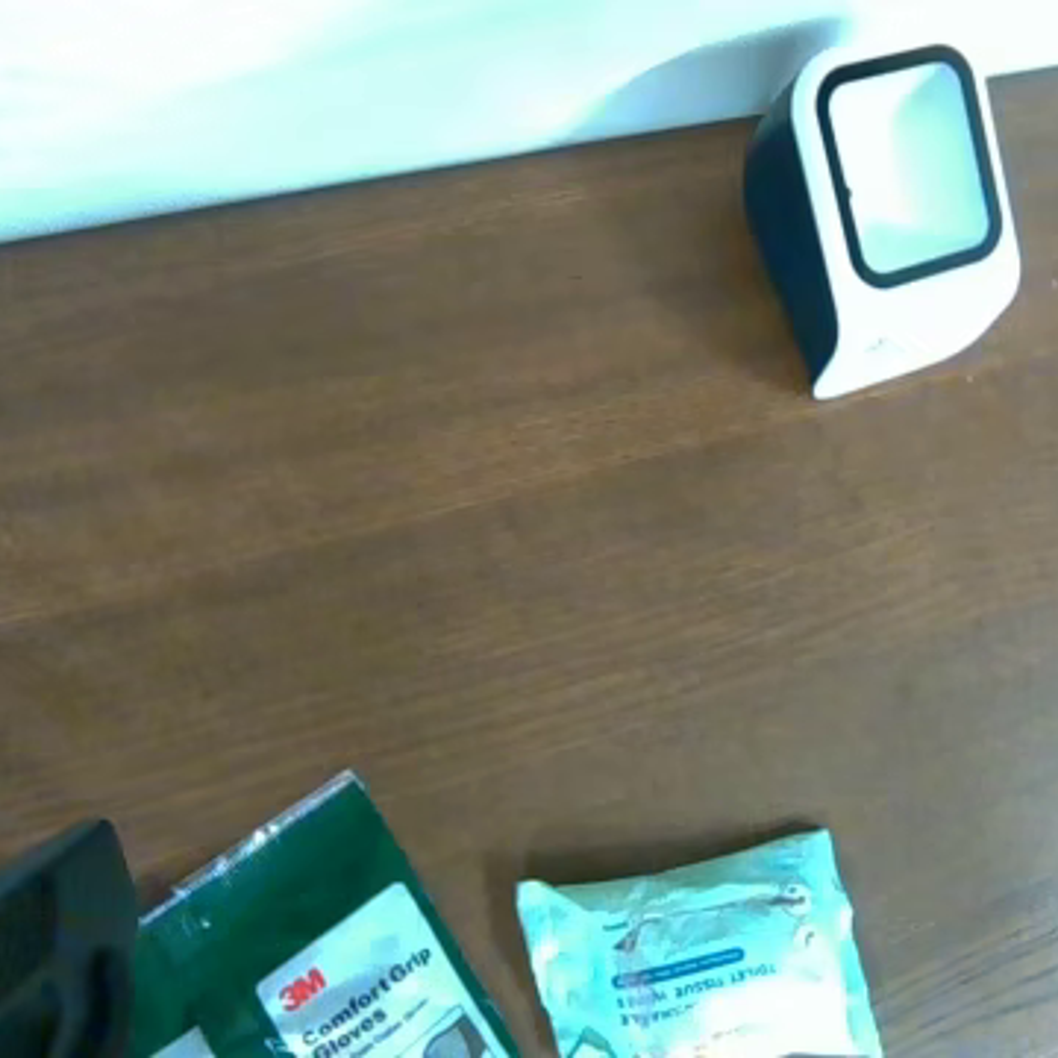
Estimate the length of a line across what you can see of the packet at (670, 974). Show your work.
Physical span ≈ 12.1 cm
Endpoints: (542, 997), (855, 943)
Apparent span = √((855 − 542)² + (997 − 943)²) = 318 px
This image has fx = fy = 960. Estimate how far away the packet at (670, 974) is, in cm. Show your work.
Distance = focal length × physical span ÷ apparent span = 960 × 12.1 ÷ 318 = 36.5 cm
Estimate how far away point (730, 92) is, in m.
0.430
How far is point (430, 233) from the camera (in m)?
0.410
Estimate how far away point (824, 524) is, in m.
0.418
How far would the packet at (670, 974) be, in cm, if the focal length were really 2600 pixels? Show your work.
Distance = focal length × physical span ÷ apparent span = 2600 × 12.1 ÷ 318 = 98.9 cm
